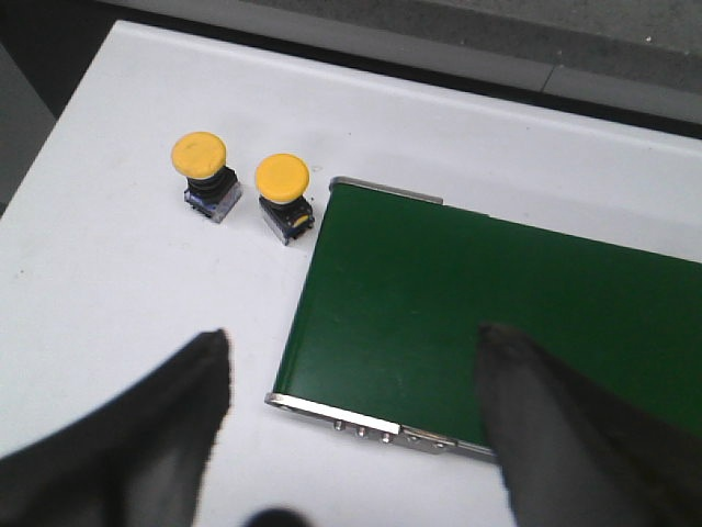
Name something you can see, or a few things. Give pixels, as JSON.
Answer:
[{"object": "green belt", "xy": [494, 318]}]

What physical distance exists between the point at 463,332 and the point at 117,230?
28.1 centimetres

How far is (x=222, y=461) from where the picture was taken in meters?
0.361

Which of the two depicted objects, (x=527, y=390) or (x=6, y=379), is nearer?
(x=527, y=390)

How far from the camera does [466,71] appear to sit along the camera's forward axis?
19.37 inches

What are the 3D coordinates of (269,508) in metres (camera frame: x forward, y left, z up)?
(0.350, 0.053, -0.174)

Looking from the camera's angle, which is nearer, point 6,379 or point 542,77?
point 6,379

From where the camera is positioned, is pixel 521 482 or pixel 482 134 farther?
pixel 482 134

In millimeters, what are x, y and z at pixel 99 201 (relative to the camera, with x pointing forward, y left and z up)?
(442, 206, 31)

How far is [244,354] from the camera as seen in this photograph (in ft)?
1.282

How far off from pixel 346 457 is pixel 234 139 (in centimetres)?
27.6

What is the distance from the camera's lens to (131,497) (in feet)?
0.241

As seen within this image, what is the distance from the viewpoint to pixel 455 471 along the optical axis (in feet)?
1.194

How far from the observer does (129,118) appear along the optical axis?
47.9 cm

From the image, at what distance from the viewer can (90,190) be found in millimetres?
446

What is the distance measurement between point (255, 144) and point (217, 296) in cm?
14.2

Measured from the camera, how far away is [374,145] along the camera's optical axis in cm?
47.2

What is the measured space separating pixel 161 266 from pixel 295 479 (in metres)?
0.187
